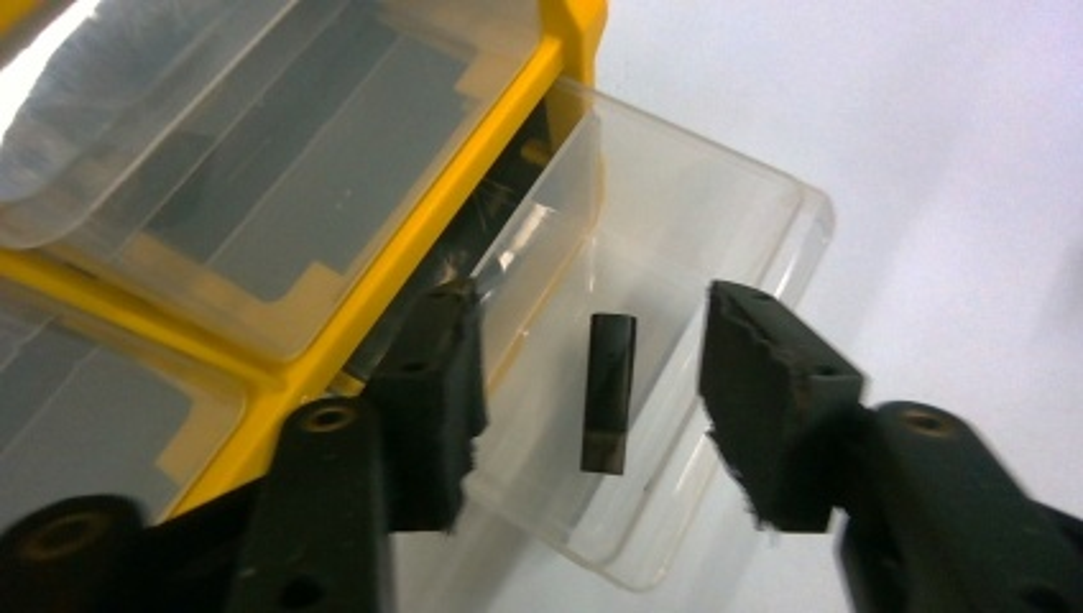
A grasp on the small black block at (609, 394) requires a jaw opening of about 1.6 centimeters.
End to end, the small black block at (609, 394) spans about 5.8 centimeters.
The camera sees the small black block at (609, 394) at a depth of 20.6 centimeters.
